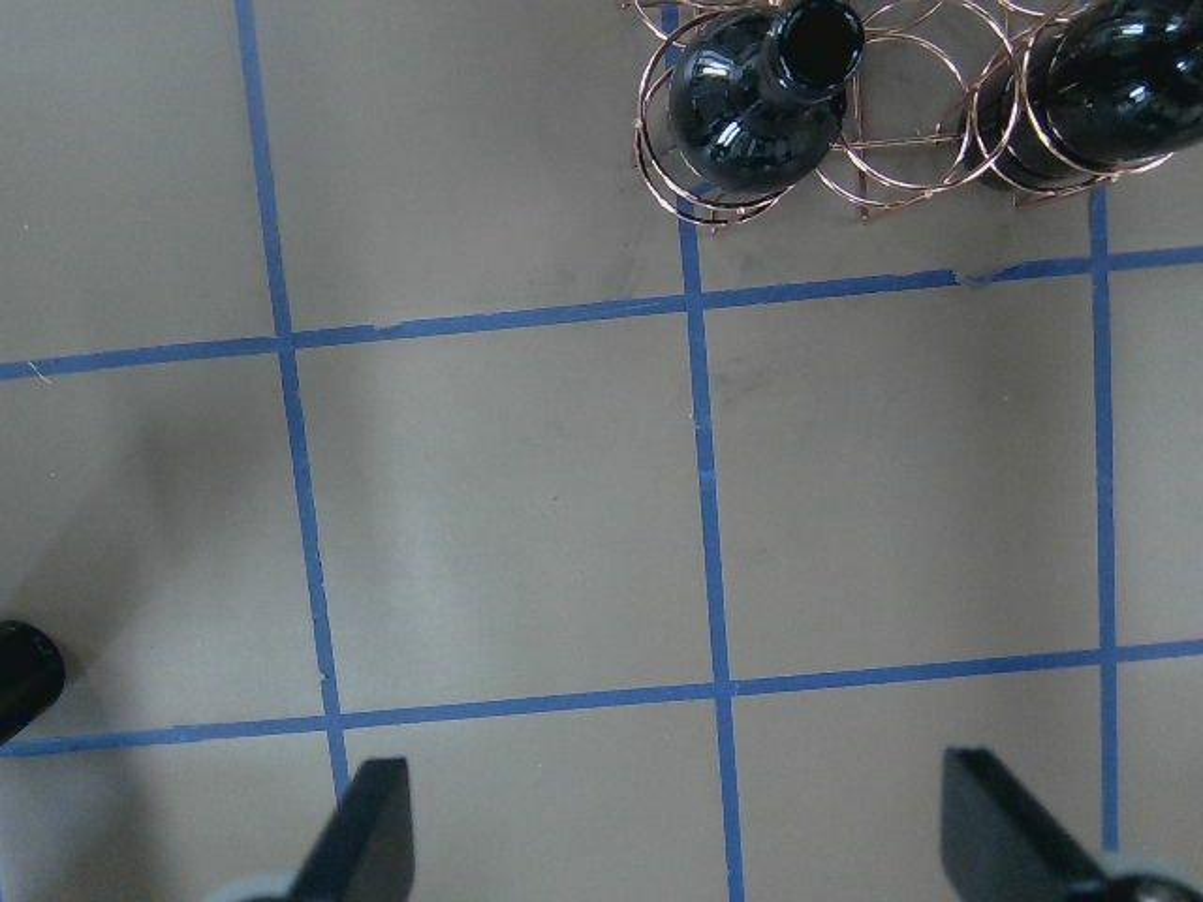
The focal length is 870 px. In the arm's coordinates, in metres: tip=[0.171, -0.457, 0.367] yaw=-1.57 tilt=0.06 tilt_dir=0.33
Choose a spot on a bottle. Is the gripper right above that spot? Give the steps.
Bottle: pixel (786, 57)
Going straight down, the gripper lands at: (638, 511)
Offset right in the image ≈ 0.043 m
Offset up in the image ≈ 0.166 m
Image right, in the arm's axes = (cos(yaw), sin(yaw)) = (cos(-1.57), sin(-1.57)) = (0.001, -1.000)
Image up, in the arm's axes = (-sin(yaw), cos(yaw)) = (1.000, 0.001)
Move = offset right × image right + offset up × image up = 0.043 × (0.001, -1.000) + 0.166 × (1.000, 0.001) = (0.166, -0.043) m
New position = tip + move = (0.171, -0.457) + (0.166, -0.043) = (0.337, -0.500) m
Distance to move = √(0.166² + (-0.043)²) = 0.171 m
Lined up (within 0.02 m)? 0.171 ≥ 0.02, so no
